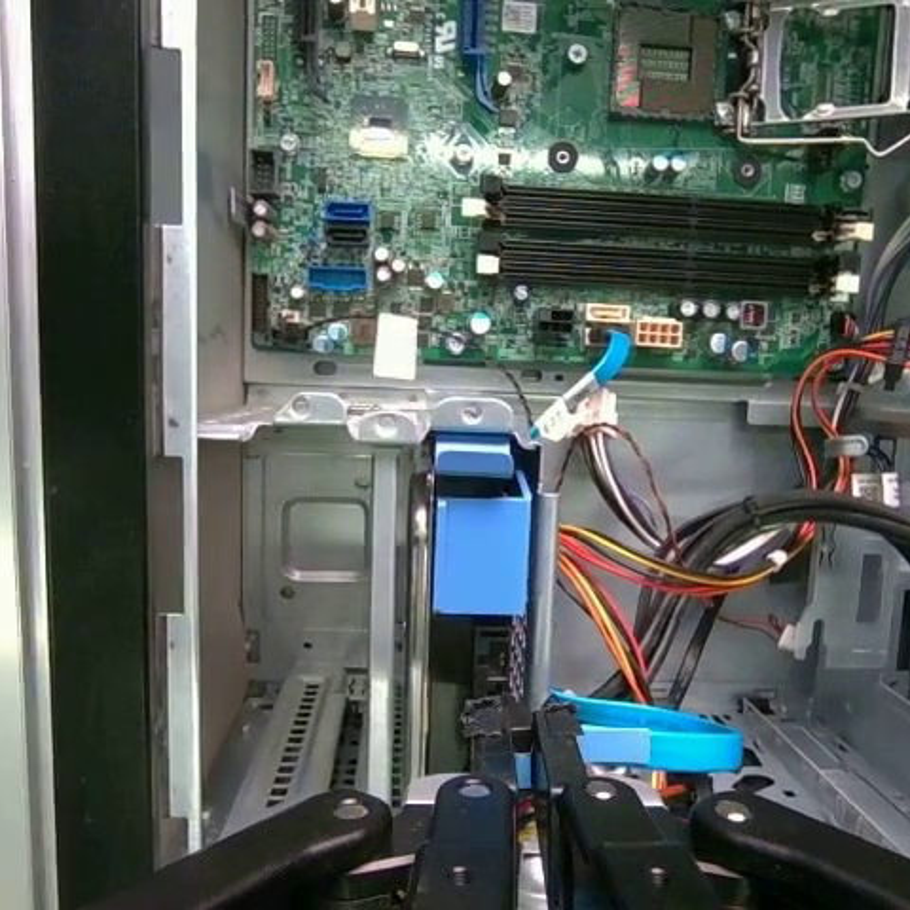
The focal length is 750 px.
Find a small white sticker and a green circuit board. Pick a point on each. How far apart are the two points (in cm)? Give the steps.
Small white sticker: pixel (397, 345), depth ≈ 24.7 cm
Green circuit board: pixel (380, 122), depth ≈ 28.9 cm
Difference across the image ≈ 9.4 cm
Depth difference = 28.9 - 24.7 = 4.2 cm
Total distance = sqrt(difference across the image^2 + depth difference^2) = sqrt(9.4^2 + 4.2^2) = 10.3 cm
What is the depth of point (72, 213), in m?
0.137
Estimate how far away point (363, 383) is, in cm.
30.5
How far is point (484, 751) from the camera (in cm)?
14.6
